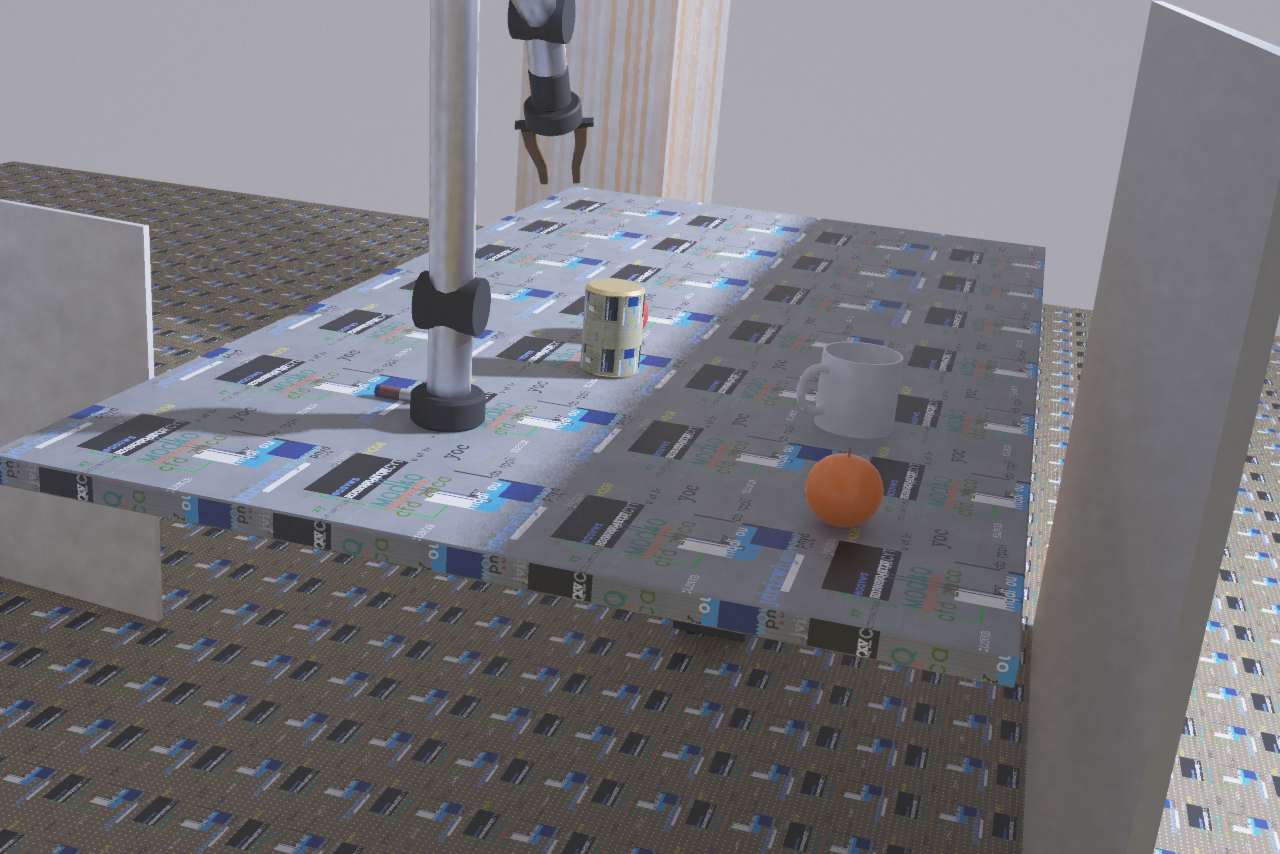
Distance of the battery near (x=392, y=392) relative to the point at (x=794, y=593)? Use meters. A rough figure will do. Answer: 0.6m
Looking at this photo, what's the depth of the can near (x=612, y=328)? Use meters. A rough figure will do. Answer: 1.7m
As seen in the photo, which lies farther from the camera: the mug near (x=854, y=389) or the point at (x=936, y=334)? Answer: the point at (x=936, y=334)
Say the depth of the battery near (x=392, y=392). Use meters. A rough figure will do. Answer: 1.6m
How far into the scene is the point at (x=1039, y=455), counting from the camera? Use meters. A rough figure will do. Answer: 4.1m
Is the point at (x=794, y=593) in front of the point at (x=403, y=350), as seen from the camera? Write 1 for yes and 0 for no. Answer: 1
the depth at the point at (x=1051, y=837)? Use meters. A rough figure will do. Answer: 1.8m
